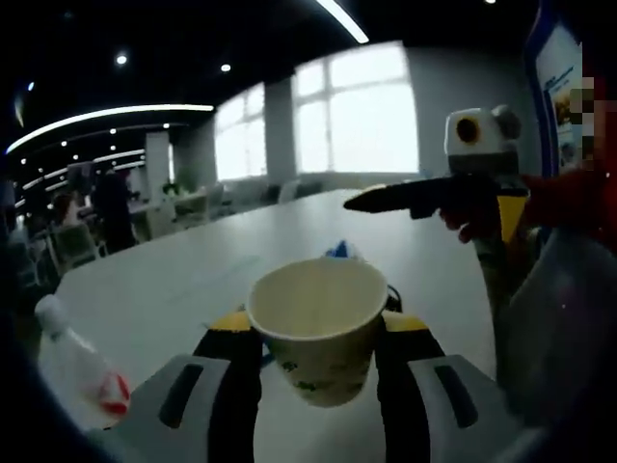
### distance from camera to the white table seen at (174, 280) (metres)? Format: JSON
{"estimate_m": 0.413}

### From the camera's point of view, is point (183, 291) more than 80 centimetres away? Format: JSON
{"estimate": false}

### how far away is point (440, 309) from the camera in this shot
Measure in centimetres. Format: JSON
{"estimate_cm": 28.7}

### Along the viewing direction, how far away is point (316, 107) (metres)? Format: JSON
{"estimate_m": 2.540}

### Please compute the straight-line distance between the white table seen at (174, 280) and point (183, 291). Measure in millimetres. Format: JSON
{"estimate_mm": 78}

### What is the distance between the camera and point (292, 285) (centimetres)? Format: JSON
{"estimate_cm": 11.6}

